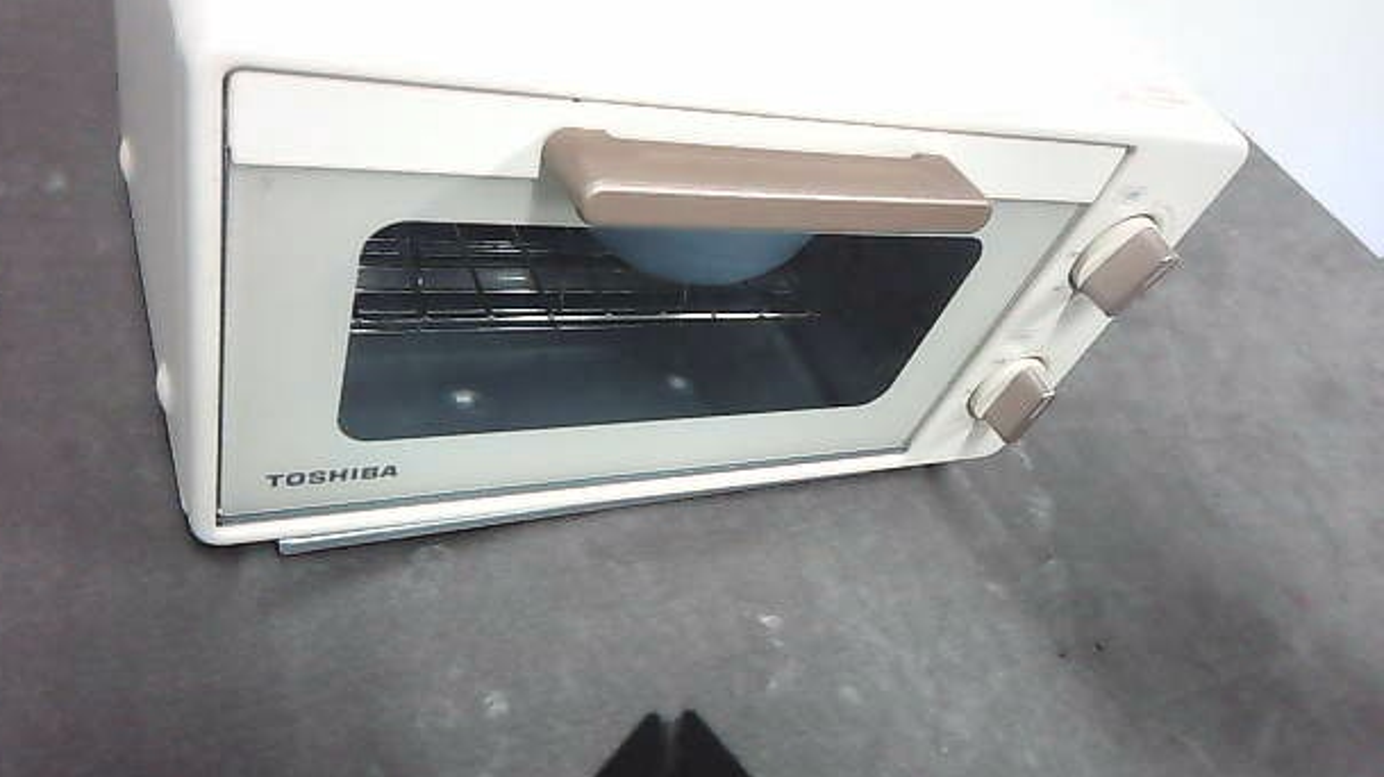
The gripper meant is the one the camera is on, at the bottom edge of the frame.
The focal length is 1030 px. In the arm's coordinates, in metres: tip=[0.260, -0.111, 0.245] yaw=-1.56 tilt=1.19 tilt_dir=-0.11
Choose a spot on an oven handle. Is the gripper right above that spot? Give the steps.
Oven handle: pixel (764, 180)
Where the gripper would land: below the picture
Gap right in the picture ≈ 0.029 m
Gap up in the picture ≈ 0.186 m
Picture right, in the arm's axes = (cos(yaw), sin(yaw)) = (cos(-1.56), sin(-1.56)) = (0.011, -1.000)
Picture up, in the arm's axes = (-sin(yaw), cos(yaw)) = (1.000, 0.011)
Move = gap right * picture right + gap up * picture up = 0.029 * (0.011, -1.000) + 0.186 * (1.000, 0.011) = (0.186, -0.027) m
New position = tip + move = (0.260, -0.111) + (0.186, -0.027) = (0.446, -0.138) m
Distance to move = sqrt(0.186^2 + (-0.027)^2) = 0.188 m
Lined up (within 0.02 m)? 0.188 >= 0.02, so no
